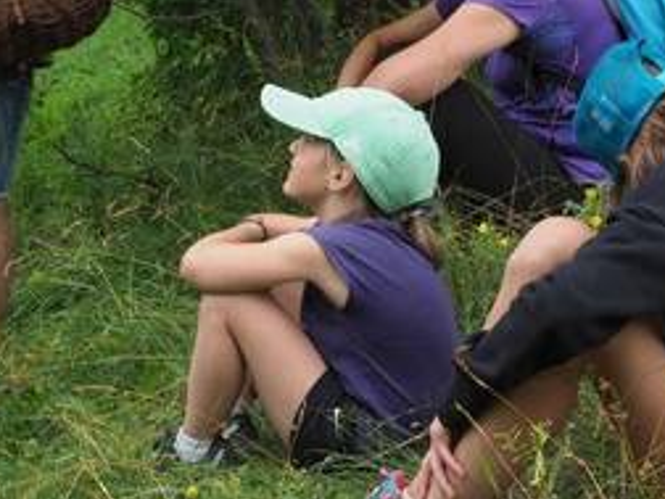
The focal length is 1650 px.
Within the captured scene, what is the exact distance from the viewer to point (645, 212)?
271 cm

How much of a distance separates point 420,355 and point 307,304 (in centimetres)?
28

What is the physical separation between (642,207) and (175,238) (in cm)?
278

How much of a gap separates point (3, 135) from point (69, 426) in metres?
1.44

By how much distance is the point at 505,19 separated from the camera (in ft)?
15.1

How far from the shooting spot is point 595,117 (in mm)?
3147

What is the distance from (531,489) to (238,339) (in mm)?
968

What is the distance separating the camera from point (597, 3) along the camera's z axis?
4642 millimetres

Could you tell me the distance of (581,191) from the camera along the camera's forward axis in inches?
185

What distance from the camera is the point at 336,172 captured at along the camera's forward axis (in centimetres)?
370

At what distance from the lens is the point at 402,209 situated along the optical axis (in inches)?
147

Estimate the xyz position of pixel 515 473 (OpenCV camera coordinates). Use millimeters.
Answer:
(315, 383, 2890)

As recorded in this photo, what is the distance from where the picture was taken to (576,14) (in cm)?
462

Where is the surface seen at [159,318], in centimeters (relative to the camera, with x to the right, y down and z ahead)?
(-48, 19, 457)

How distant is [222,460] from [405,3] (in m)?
2.67

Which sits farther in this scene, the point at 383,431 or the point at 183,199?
the point at 183,199

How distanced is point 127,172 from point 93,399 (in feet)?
5.57

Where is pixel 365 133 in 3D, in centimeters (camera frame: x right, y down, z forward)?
(7, -26, 364)

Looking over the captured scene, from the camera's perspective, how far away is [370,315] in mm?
3599
